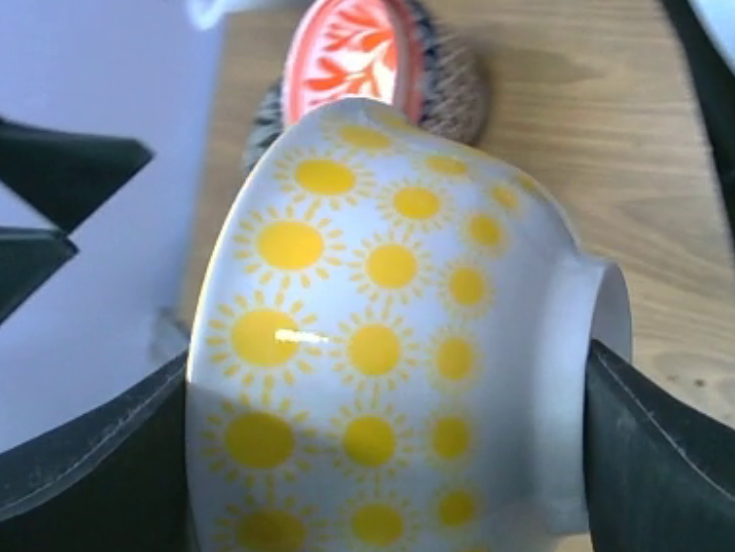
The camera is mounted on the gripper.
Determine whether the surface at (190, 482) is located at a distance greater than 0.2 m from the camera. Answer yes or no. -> No.
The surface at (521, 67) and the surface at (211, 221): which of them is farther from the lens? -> The surface at (211, 221).
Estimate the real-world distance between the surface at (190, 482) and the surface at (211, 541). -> About 0.010 m.
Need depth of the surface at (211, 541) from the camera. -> About 0.122 m.
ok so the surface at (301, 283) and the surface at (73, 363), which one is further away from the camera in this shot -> The surface at (73, 363).
